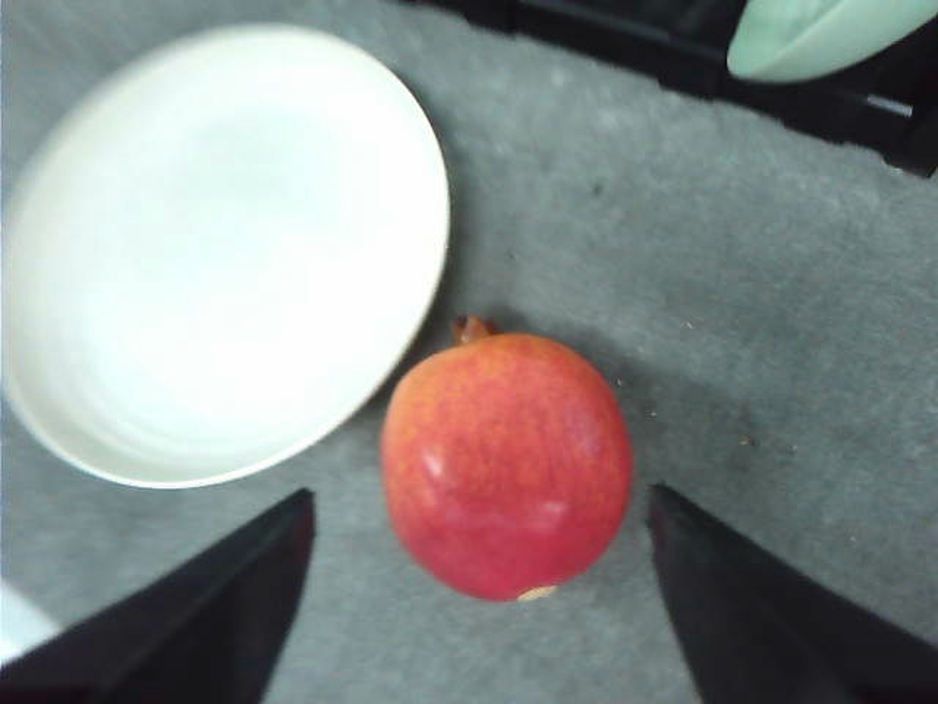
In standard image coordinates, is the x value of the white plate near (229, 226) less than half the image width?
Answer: Yes.
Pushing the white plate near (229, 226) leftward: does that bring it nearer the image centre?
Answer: No.
